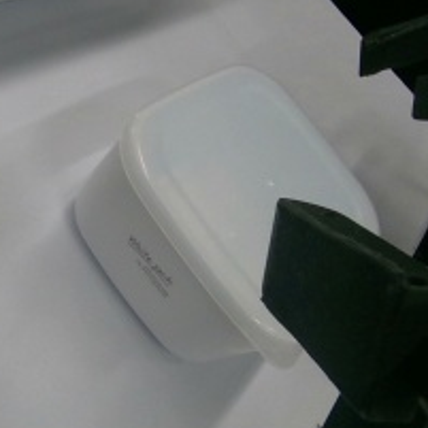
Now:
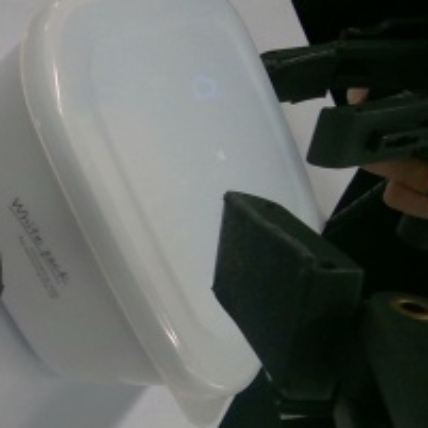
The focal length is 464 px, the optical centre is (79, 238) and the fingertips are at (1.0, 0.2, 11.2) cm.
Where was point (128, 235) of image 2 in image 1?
[207, 243]
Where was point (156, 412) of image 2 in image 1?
[273, 384]
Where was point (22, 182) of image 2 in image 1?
[132, 224]
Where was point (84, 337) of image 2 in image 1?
[191, 318]
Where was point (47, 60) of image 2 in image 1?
[140, 150]
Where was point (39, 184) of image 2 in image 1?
[143, 223]
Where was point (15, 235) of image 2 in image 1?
[134, 259]
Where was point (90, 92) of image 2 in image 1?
[169, 163]
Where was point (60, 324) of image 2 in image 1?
[172, 313]
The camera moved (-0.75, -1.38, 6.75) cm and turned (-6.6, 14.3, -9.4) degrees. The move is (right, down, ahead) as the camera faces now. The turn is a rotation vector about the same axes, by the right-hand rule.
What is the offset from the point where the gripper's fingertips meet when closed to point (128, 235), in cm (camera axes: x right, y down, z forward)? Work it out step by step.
Match in image 1: (207, 243)
Lens distortion: small
With the camera's turn undone = (207, 243) rotated by (6.6, -14.3, 9.4) degrees = (91, 201)
Disparity in x = 91 − 128 = -37 px
Pixels from centre = 91 − 79 = 12 px
Depth = (focal length × move right − pixels from centre × move ahead) ÷ disparity = (464 × (-0.75) − 12 × 6.75) ÷ (-37) = (-348 − 81) ÷ (-37) = -429 ÷ (-37) = 11.6 cm
Right of the camera = (x − centre x) × depth ÷ focal length = (128 − 79) × 11.6 ÷ 464 = 1.2 cm
Down from the camera = (y − centre y) × depth ÷ focal length = (235 − 238) × 11.6 ÷ 464 = -0.1 cm
Offset = (right, down, depth) − fingertips = (1.2, -0.1, 11.6) − (1.0, 0.2, 11.2) = (0.2, -0.3, 0.4) cm
Between the fingers? maybe
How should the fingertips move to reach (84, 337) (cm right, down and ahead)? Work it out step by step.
Match in image 1: (191, 318)
Lens distortion: small
With the camera's turn undone = (191, 318) rotated by (6.6, -14.3, 9.4) degrees = (63, 270)
Disparity in y = 270 − 337 = -67 px
Pixels from centre = 270 − 238 = 32 px
Depth = (focal length × move down − pixels from centre × move ahead) ÷ disparity = (464 × (-1.38) − 32 × 6.75) ÷ (-67) = (-640.32 − 216) ÷ (-67) = -856.32 ÷ (-67) = 12.8 cm
Right of the camera = (x − centre x) × depth ÷ focal length = (84 − 79) × 12.8 ÷ 464 = 0.1 cm
Down from the camera = (y − centre y) × depth ÷ focal length = (337 − 238) × 12.8 ÷ 464 = 2.7 cm
Offset = (right, down, depth) − fingertips = (0.1, 2.7, 12.8) − (1.0, 0.2, 11.2) = (-0.9, 2.5, 1.6) cm
Between the fingers? no
